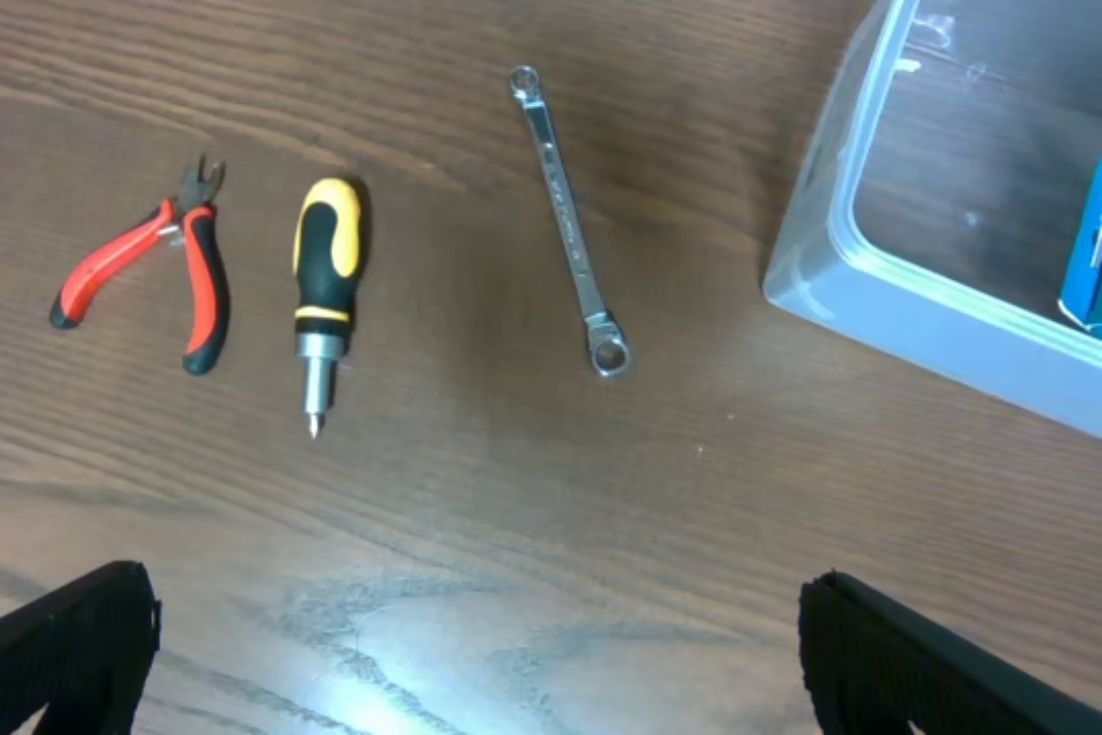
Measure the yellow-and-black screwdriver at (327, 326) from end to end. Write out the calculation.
Real size: about 10.5 cm
Edges: (327, 179), (327, 406)
Size in the image = 406 - 179 = 227 px
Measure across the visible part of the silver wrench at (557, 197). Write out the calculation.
Real size: about 16.5 cm
Edges: (515, 68), (616, 373)
Size in the image = sqrt((616 - 515)^2 + (373 - 68)^2) = 321 px
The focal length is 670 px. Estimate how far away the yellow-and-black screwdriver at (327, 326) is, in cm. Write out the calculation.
Distance from the camera = focal length * real size / size in the image = 670 * 10.5 / 227 = 31.0 cm
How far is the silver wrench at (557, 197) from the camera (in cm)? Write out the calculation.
Distance from the camera = focal length * real size / size in the image = 670 * 16.5 / 321 = 34.4 cm
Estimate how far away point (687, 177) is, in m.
0.335
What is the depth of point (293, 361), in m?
0.322
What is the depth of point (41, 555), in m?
0.308
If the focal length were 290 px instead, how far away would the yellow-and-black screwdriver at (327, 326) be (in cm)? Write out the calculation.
Distance from the camera = focal length * real size / size in the image = 290 * 10.5 / 227 = 13.4 cm
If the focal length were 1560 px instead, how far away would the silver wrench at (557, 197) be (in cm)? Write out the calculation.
Distance from the camera = focal length * real size / size in the image = 1560 * 16.5 / 321 = 80.2 cm
